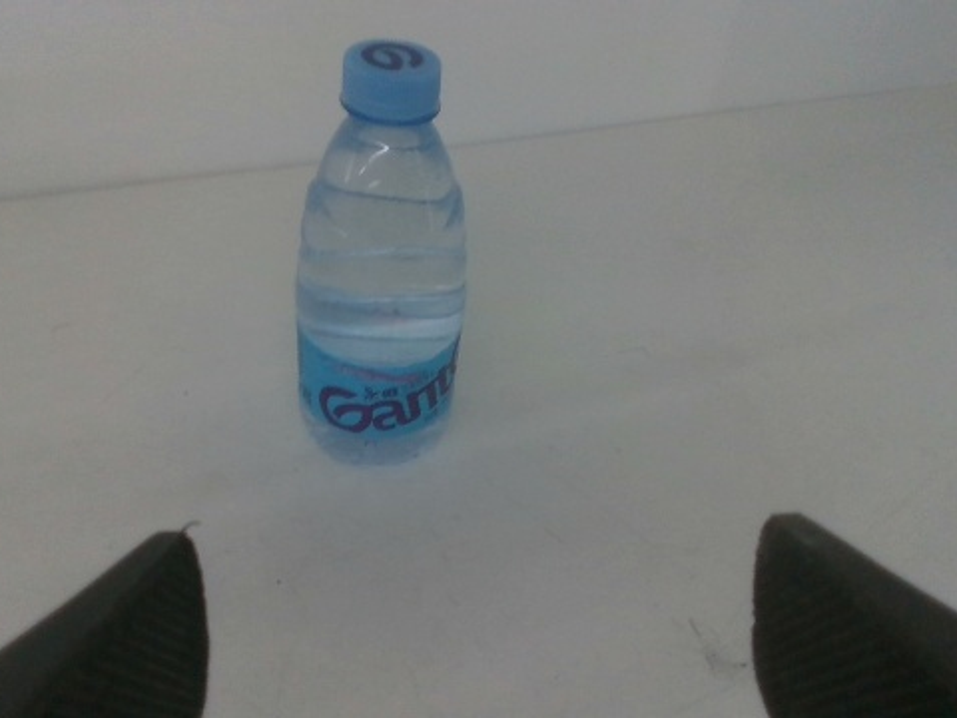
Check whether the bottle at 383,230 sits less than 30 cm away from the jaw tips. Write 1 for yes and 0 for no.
1
